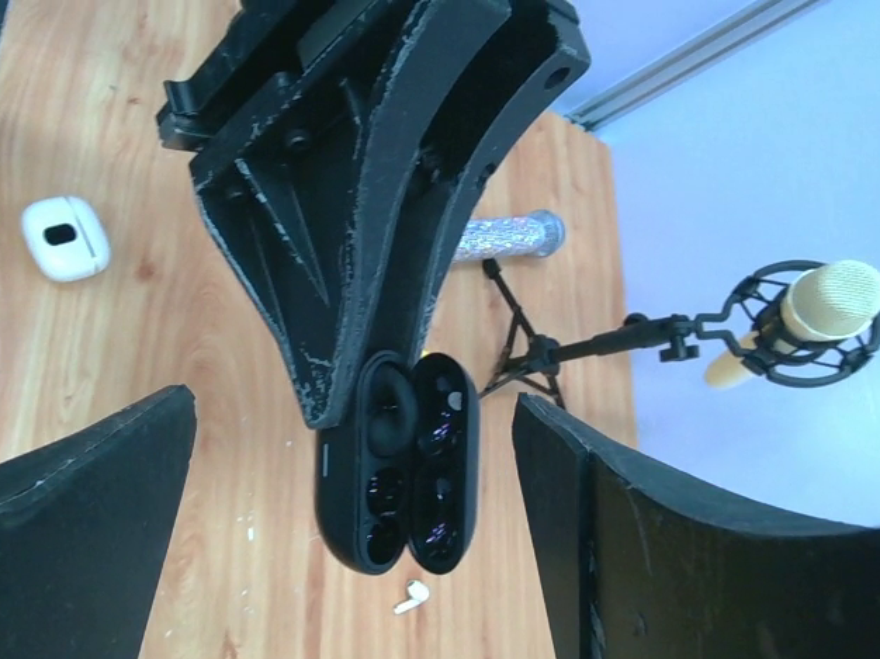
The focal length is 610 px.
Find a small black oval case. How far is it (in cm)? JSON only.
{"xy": [399, 455], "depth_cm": 18.0}
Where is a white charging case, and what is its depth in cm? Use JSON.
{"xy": [59, 221], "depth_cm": 37.2}
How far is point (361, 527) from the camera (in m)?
0.172
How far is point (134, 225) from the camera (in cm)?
42.3
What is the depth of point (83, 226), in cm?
37.9
